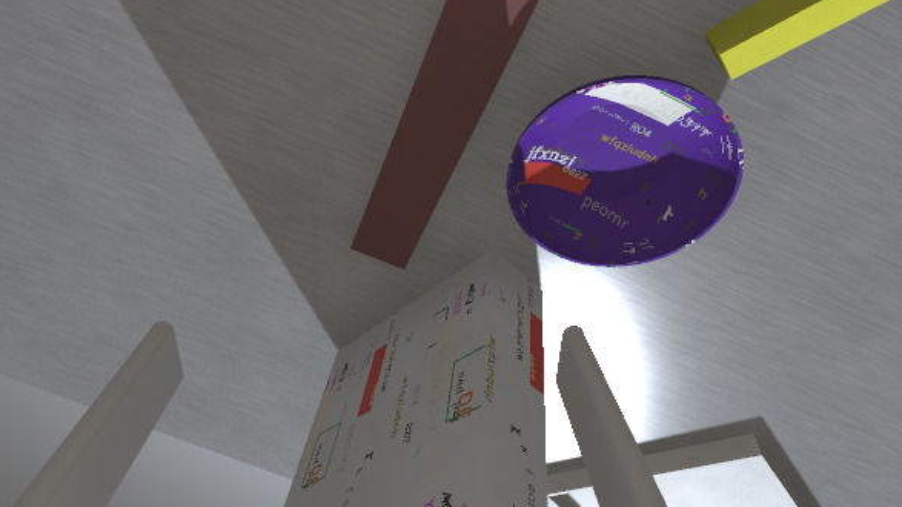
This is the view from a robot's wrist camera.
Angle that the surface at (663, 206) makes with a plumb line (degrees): 50 degrees
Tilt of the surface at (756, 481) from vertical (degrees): 90 degrees
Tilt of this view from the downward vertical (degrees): 41 degrees
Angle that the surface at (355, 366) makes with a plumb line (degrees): 0 degrees
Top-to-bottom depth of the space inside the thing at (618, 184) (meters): 0.023 meters
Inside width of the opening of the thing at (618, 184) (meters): 0.084 meters
